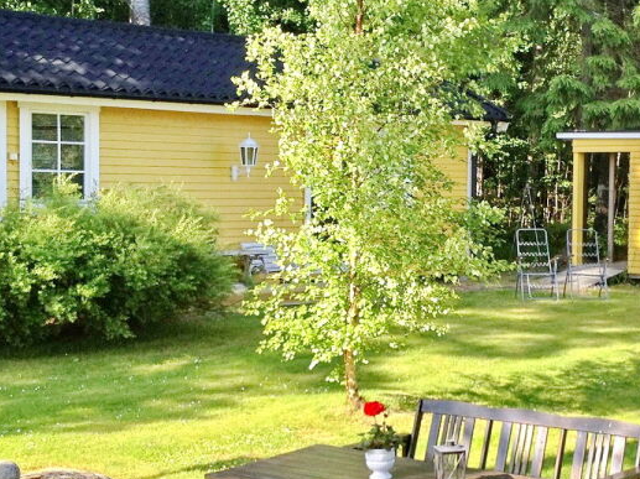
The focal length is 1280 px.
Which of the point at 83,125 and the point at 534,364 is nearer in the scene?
the point at 534,364

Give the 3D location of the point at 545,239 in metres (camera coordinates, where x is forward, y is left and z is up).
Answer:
(23.39, -4.16, 0.00)

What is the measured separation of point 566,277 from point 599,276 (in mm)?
541

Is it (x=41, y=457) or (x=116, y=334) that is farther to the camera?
(x=116, y=334)

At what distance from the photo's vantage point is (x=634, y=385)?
11.1 m

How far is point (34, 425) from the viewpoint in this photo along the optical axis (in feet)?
31.9

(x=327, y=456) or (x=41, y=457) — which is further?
(x=41, y=457)

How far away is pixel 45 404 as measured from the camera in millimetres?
10513

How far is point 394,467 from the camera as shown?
19.7ft

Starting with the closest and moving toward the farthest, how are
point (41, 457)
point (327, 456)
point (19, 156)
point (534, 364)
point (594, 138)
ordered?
point (327, 456) < point (41, 457) < point (534, 364) < point (19, 156) < point (594, 138)

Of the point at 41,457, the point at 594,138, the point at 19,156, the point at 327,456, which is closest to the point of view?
the point at 327,456

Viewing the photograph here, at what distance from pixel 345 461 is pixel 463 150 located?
15.3m

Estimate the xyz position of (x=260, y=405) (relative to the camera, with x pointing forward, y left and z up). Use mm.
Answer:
(10304, 465, -1323)

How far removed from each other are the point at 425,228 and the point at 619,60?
52.8ft

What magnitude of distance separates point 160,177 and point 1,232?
5526 mm

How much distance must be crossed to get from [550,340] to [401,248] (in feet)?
16.1

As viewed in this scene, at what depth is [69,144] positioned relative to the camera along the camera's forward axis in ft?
55.8

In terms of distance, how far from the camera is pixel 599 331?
47.3 ft

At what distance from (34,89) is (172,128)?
2.40 m

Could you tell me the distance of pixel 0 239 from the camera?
1245 centimetres

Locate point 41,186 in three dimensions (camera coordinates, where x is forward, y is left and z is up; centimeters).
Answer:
(1660, 348, 67)

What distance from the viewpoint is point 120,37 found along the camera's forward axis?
61.8 ft

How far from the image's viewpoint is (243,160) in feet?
61.7
